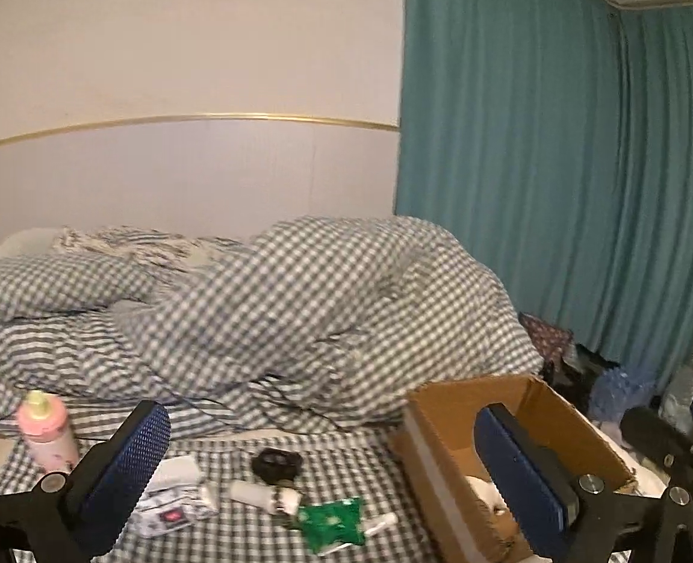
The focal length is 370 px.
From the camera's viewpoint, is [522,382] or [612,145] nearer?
[522,382]

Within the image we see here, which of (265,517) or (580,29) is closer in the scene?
(265,517)

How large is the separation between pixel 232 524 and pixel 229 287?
33.8 centimetres

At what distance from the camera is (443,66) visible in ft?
4.476

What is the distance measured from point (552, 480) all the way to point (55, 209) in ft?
5.171

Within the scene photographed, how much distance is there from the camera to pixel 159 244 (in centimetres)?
81.9

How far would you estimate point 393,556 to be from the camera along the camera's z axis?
37.6 centimetres

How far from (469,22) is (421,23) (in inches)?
10.51

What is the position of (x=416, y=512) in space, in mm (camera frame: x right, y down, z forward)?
(105, 323, 446)

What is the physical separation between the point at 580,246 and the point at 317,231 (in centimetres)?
196.3

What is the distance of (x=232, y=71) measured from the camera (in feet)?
3.747

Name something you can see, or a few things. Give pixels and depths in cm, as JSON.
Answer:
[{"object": "green packet", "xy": [333, 522], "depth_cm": 39.6}, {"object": "white tube", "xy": [264, 492], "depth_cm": 43.0}, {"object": "open cardboard box", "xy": [553, 398], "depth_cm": 48.3}, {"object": "heaped checked duvet", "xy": [306, 302], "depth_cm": 56.5}, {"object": "pink bottle", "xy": [47, 432], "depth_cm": 34.8}, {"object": "white card packet", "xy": [173, 501], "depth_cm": 38.8}]

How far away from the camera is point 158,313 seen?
49.3cm

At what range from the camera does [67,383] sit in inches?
17.99

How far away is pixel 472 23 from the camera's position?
52.06 inches

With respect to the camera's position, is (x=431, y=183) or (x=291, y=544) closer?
(x=291, y=544)

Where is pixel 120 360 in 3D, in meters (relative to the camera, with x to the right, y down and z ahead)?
(-0.348, 0.119, 0.487)

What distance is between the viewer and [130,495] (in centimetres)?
7.7
